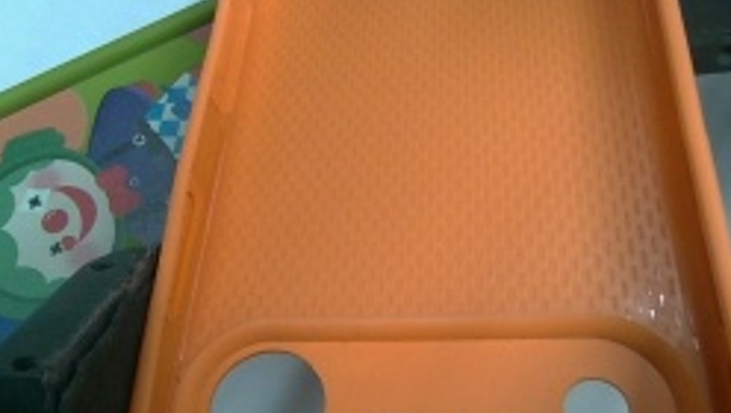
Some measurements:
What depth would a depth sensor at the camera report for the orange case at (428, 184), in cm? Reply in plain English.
It's about 8.7 centimeters away.

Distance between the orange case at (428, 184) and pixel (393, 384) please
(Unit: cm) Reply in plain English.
roughly 2.7 centimeters

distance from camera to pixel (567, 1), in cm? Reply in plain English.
Looks like 9.9 centimeters.

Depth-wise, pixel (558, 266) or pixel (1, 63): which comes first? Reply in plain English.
Going with pixel (558, 266).

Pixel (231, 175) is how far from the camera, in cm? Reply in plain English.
I'd estimate 9.2 centimeters.

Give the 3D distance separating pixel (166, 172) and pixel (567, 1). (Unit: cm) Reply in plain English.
I'd say 9.6 centimeters.

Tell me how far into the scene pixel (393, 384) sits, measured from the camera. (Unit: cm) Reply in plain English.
Close to 7.6 centimeters.

